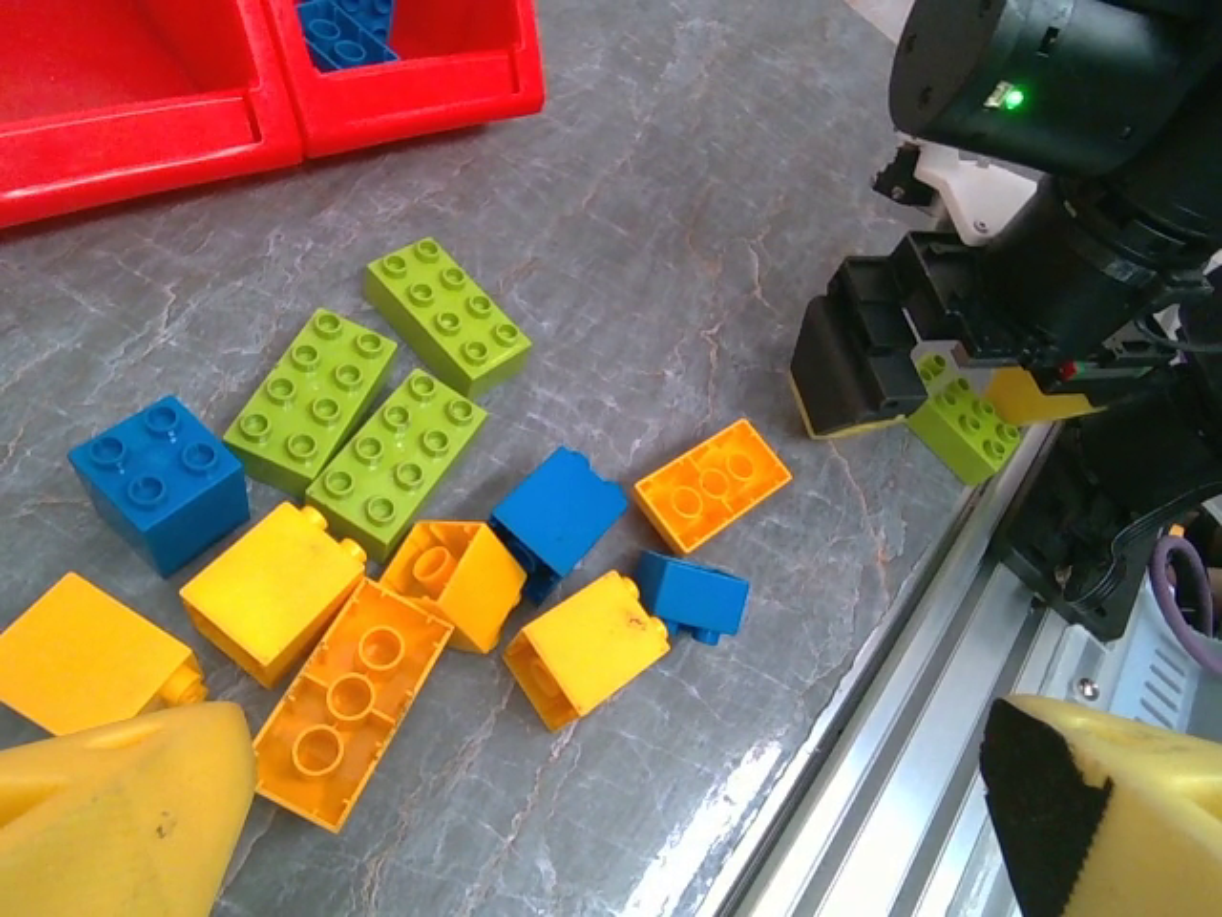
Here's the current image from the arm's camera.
Prompt: I'd like to know the width of the green brick located at [308, 405].
Response: 32 mm

Prompt: What's the spatial distance between the blue brick located at [167, 486] and the red three-bin tray located at [90, 119]?
Response: 136 mm

Prompt: How long is the green brick located at [308, 405] please?
Response: 64 mm

Prompt: From where this photo was taken, how far away is the blue brick located at [167, 486]?
Response: 206 mm

Prompt: Find the distance between the green brick located at [308, 405] and the lime brick located at [379, 478].
Response: 35 mm

